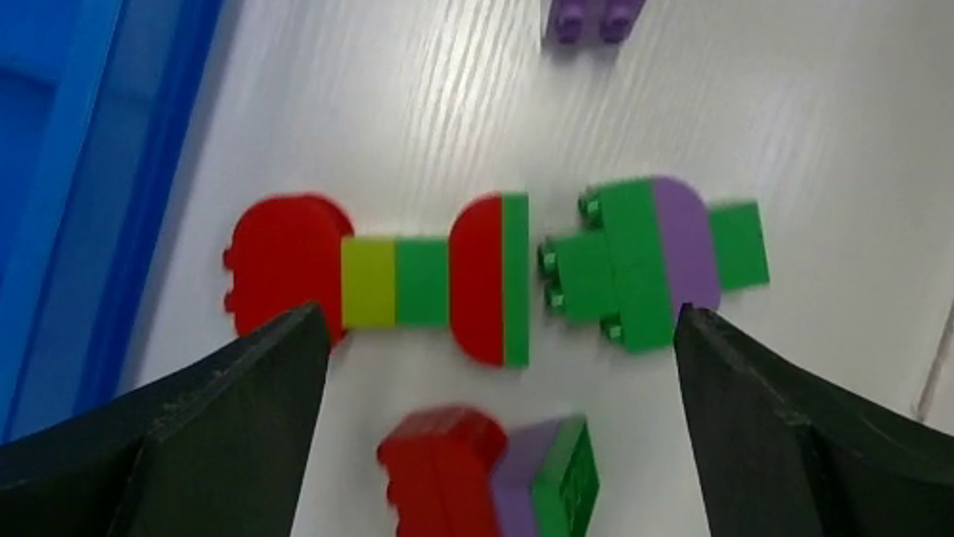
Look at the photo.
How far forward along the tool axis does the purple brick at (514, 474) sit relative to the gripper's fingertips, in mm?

20 mm ahead.

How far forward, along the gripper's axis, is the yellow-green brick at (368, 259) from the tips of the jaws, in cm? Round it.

Approx. 8 cm.

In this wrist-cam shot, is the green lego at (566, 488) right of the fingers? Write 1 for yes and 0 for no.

1

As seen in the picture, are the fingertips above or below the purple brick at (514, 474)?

The fingertips appear above the purple brick at (514, 474) in the picture.

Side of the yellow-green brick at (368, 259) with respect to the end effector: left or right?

Going by the photo, left.

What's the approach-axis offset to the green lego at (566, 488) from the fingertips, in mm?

About 16 mm, forward only.

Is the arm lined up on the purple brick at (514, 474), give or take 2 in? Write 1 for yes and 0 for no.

0

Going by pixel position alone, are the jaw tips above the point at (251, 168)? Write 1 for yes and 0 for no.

0.

